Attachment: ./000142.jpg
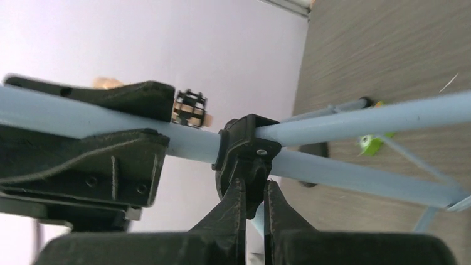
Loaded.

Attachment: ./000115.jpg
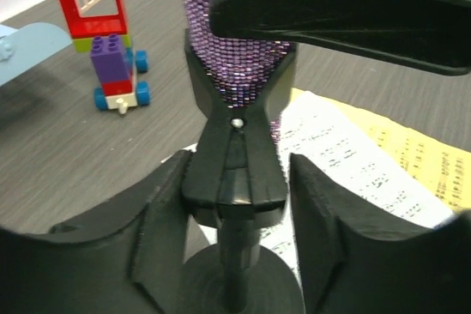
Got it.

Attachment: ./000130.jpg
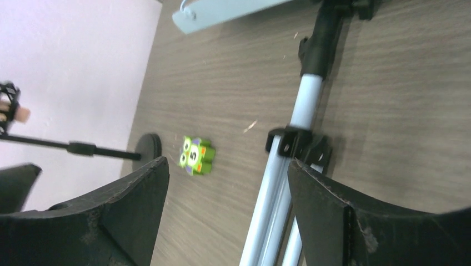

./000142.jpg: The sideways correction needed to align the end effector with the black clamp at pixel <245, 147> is 0.6 cm left.
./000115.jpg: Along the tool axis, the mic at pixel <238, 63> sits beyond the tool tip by 1.7 cm.
